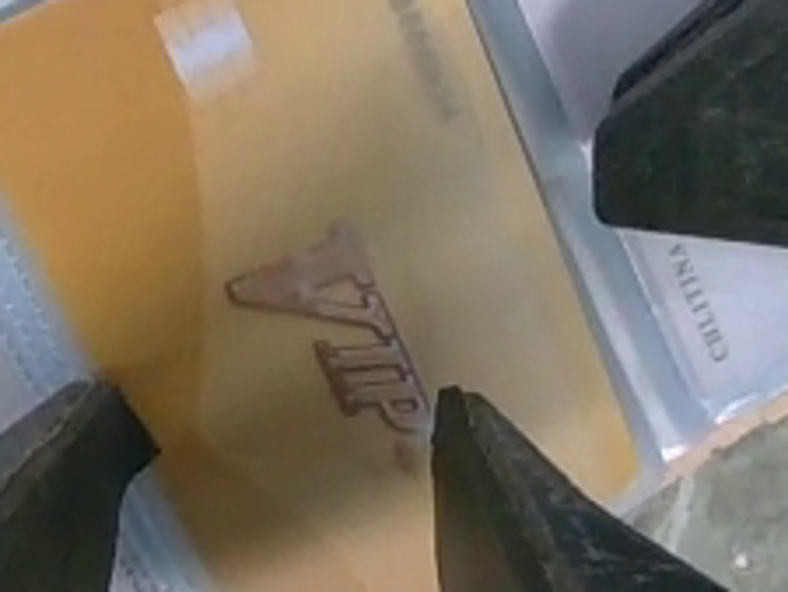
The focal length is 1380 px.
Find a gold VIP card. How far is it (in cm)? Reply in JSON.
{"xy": [246, 145], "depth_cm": 15.8}
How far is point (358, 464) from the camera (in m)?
0.171
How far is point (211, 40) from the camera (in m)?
0.155
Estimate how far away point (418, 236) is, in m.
0.166
